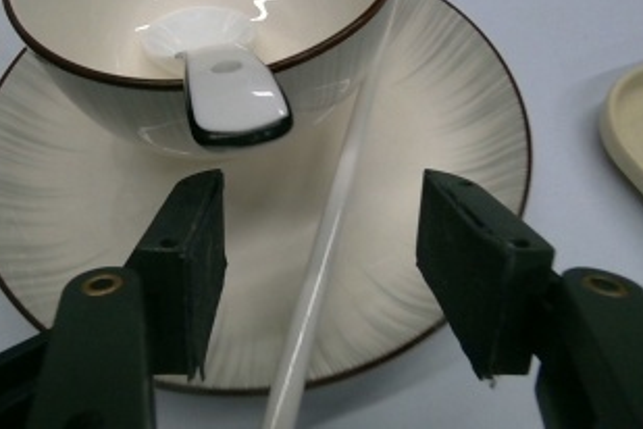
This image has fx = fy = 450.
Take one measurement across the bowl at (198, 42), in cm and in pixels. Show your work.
Physical span ≈ 9.2 cm
Opposite edges: (26, 42), (379, 42)
Span in the image = 379 - 26 = 353 px
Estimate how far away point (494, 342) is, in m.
0.071
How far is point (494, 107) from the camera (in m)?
0.156
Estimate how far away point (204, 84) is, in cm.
8.4
